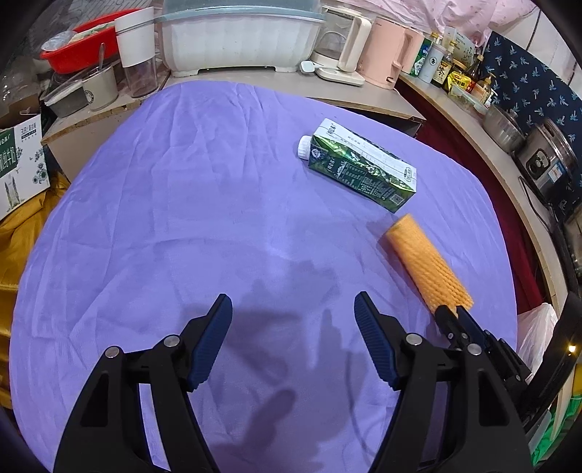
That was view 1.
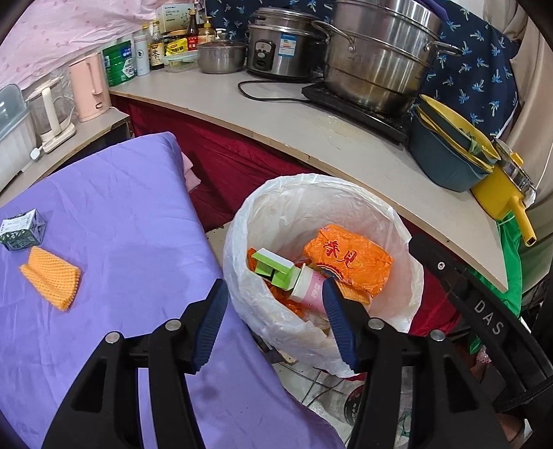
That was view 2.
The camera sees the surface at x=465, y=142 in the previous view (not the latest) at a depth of 436 millimetres.
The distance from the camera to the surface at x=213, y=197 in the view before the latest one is 197 millimetres.
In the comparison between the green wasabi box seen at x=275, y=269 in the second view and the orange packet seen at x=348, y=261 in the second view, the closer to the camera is the green wasabi box.
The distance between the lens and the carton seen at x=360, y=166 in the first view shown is 203 millimetres.
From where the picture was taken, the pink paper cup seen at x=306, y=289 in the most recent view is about 292 millimetres away.
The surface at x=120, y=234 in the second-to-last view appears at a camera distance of 160 millimetres.
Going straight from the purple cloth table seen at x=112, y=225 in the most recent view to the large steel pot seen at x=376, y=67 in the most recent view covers 563 millimetres.
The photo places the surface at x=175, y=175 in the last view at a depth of 332 millimetres.
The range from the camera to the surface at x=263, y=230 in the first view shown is 191 millimetres.
